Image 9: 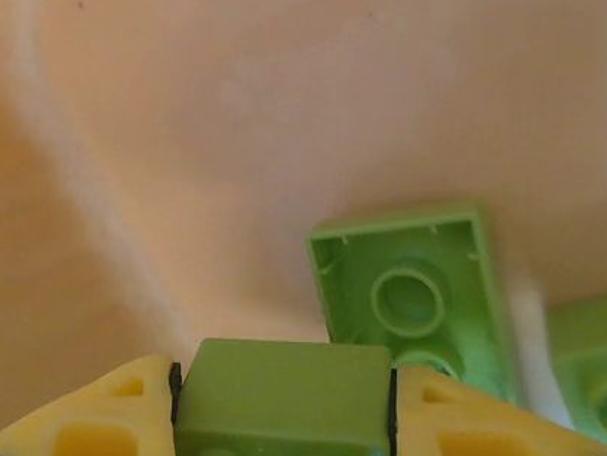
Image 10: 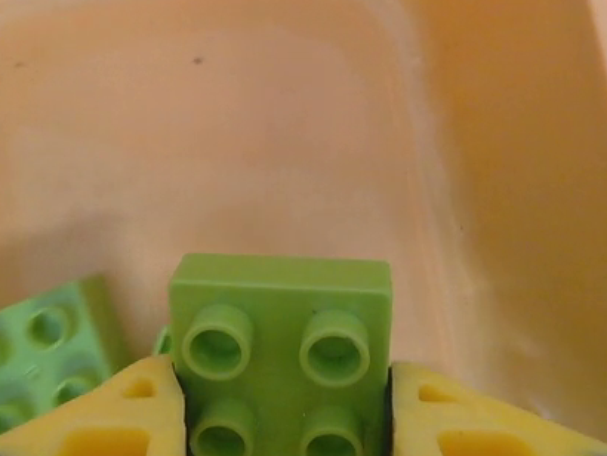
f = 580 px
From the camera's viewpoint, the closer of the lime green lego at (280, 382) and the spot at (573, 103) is the lime green lego at (280, 382).
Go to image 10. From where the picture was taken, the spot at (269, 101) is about 0.155 m away.
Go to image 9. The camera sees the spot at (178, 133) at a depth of 0.128 m.
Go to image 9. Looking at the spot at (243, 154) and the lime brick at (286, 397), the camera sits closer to the lime brick at (286, 397).
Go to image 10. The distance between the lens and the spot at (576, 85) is 0.112 m.
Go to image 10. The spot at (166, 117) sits 0.152 m from the camera.
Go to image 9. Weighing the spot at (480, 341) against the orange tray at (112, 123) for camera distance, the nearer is the spot at (480, 341).
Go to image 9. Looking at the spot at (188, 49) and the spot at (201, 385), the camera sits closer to the spot at (201, 385).
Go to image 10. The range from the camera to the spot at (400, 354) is 0.158 m.
